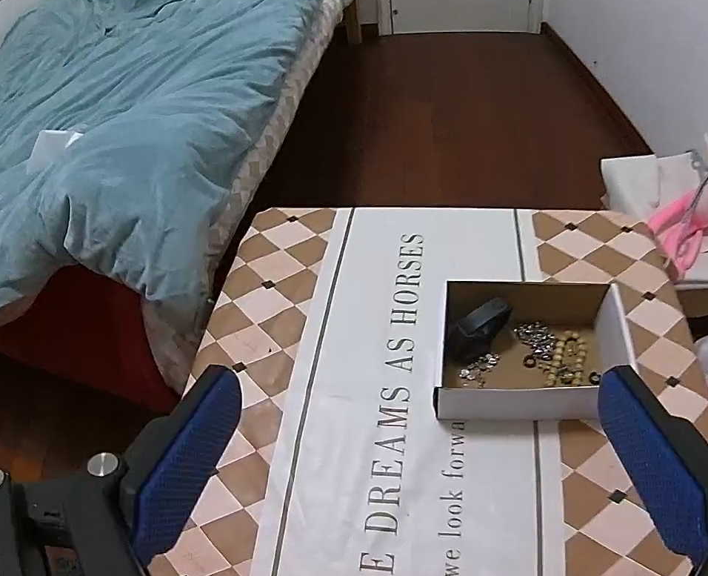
[request] Which is more close to camera, the jewelry at (x=549, y=354) or the surface at (x=335, y=206)?
[reply] the jewelry at (x=549, y=354)
[request] Using depth, how far is the jewelry at (x=549, y=354) from the cardboard box at (x=516, y=402)?
[reply] ~9.5 cm
[request] Find the distance between the cardboard box at (x=516, y=402) and the camera.
[reply] ~37.1 cm
[request] whats closer to the camera the surface at (x=398, y=309) or the surface at (x=378, y=138)
[reply] the surface at (x=398, y=309)
